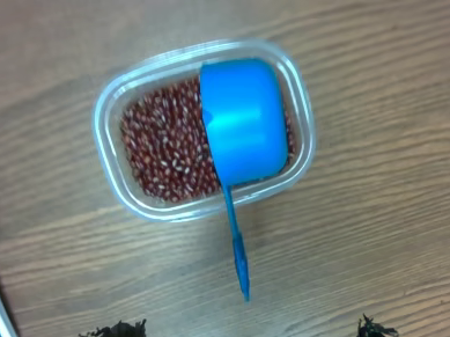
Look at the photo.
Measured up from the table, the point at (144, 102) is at 0.044 meters.
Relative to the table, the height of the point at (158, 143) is 0.049 meters.
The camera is 0.356 meters above the table.
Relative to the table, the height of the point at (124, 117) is 0.048 meters.
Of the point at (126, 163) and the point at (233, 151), the point at (126, 163) is lower.
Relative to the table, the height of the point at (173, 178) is 0.050 meters.
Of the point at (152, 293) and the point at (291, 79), the point at (152, 293) is lower.
